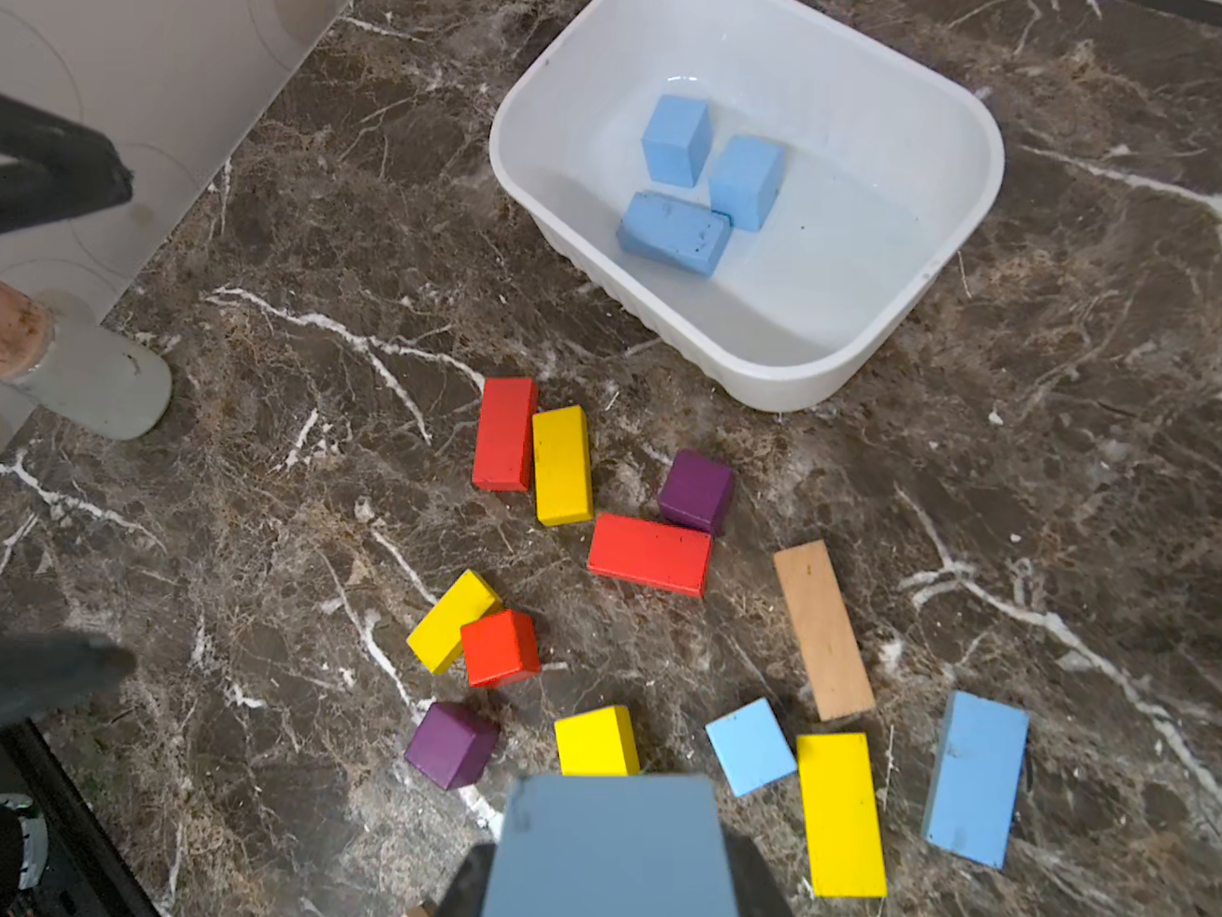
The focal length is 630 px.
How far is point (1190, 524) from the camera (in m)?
0.28
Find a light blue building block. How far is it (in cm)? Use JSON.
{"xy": [753, 751], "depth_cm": 27.2}
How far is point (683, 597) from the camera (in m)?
0.33
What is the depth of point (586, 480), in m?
0.34
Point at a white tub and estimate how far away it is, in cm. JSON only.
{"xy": [896, 152], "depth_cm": 33.1}
